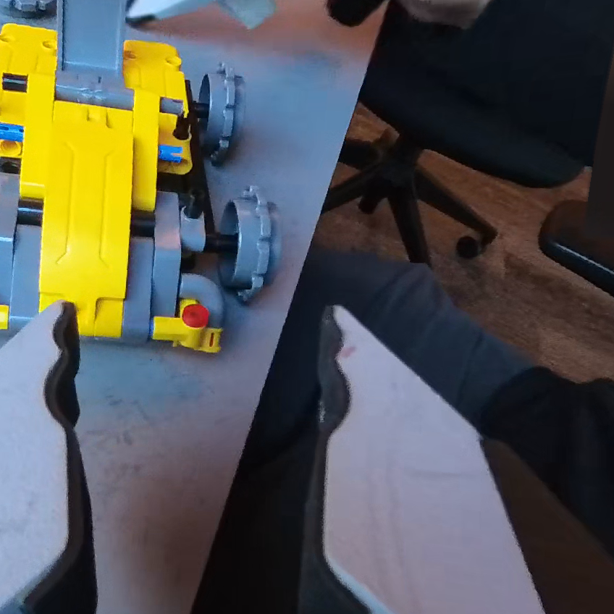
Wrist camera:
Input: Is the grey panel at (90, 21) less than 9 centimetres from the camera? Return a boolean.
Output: False
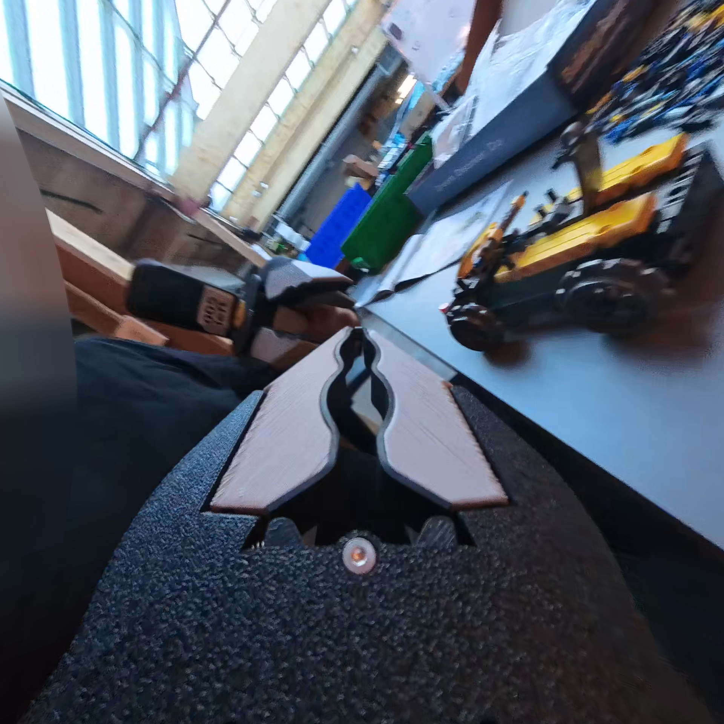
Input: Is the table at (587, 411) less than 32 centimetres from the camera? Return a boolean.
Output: True
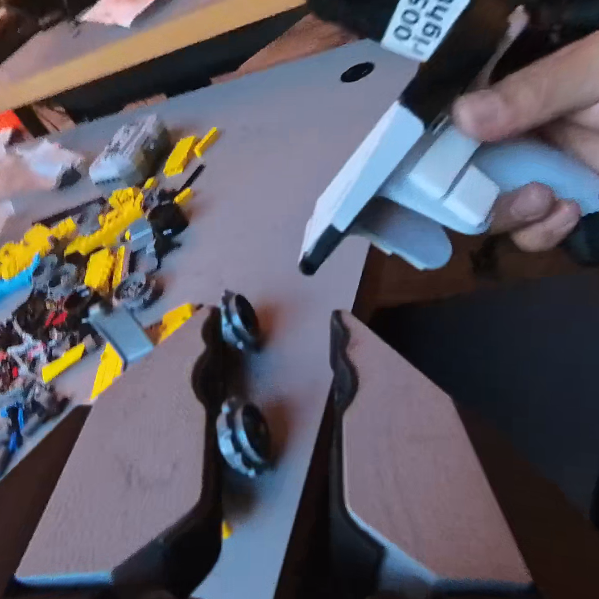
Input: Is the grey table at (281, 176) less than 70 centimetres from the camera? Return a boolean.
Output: True
